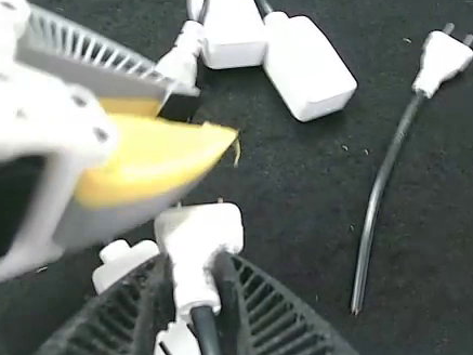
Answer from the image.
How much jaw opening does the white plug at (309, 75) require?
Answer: 0.033 m
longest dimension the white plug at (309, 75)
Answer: 0.060 m
